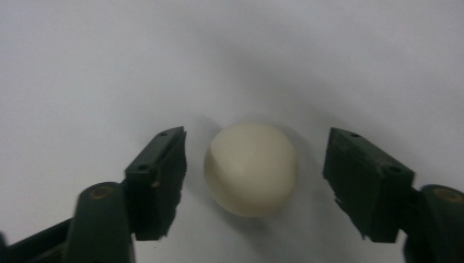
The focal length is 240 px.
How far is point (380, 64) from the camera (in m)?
0.132
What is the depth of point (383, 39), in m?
0.134
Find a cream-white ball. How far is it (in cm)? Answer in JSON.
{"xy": [250, 158], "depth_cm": 8.9}
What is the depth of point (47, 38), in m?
0.138
